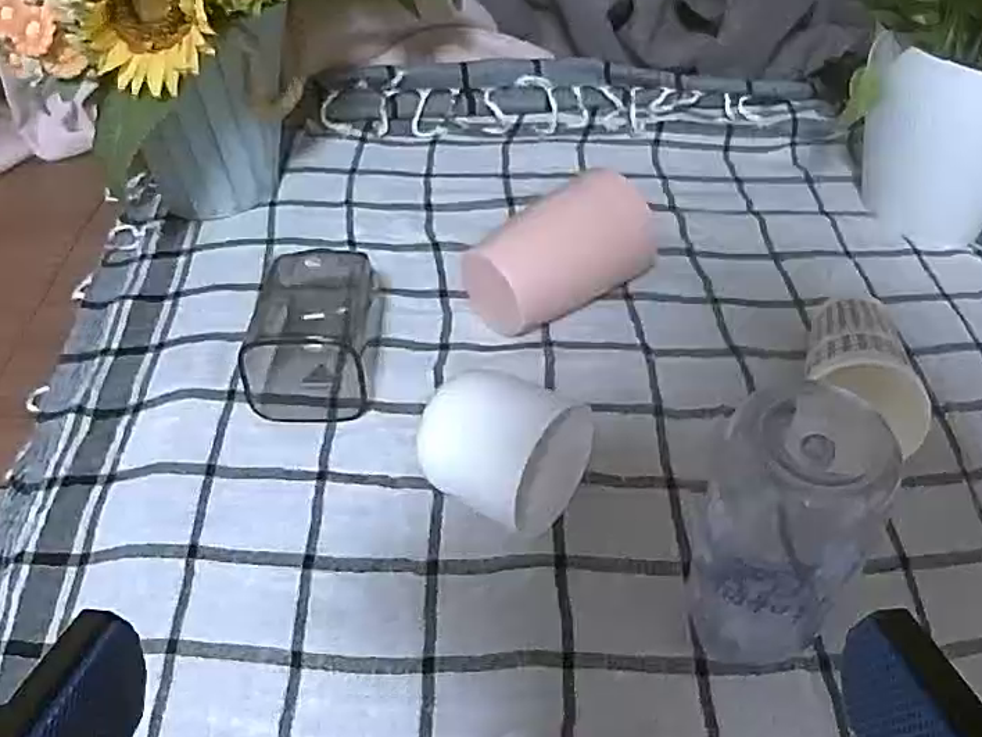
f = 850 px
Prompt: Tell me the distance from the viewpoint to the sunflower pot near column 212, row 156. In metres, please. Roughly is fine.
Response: approx. 0.58 m

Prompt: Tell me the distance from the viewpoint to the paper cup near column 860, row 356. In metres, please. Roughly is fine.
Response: approx. 0.40 m

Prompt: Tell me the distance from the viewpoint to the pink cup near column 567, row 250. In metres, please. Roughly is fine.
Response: approx. 0.49 m

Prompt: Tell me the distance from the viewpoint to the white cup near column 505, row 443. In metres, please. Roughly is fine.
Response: approx. 0.37 m

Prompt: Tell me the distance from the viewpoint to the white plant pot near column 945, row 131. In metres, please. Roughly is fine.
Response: approx. 0.52 m

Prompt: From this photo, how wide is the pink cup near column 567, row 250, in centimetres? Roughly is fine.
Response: approx. 7 cm

